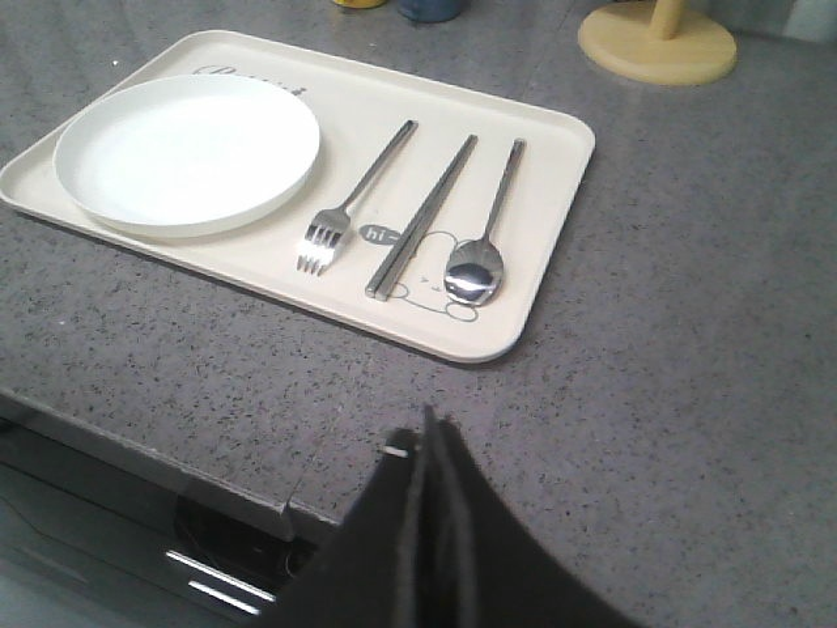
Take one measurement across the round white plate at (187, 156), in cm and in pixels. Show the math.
Real span ≈ 18.2 cm
Opposite edges: (54, 155), (315, 155)
Span in the image = 315 − 54 = 261 px
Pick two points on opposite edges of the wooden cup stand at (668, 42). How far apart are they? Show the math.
Real span ≈ 14.5 cm
Opposite edges: (580, 42), (734, 42)
Span in the image = 734 − 580 = 154 px
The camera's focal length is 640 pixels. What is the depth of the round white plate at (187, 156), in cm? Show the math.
Depth = focal length × real span / span in the image = 640 × 18.2 / 261 = 44.6 cm
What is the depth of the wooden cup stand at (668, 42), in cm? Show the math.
Depth = focal length × real span / span in the image = 640 × 14.5 / 154 = 60.3 cm
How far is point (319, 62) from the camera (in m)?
0.579
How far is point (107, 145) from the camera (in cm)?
48.7
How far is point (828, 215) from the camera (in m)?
0.471
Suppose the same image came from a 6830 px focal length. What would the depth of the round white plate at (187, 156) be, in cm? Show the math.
Depth = focal length × real span / span in the image = 6830 × 18.2 / 261 = 476.3 cm
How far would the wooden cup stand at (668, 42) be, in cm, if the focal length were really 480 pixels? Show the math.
Depth = focal length × real span / span in the image = 480 × 14.5 / 154 = 45.2 cm
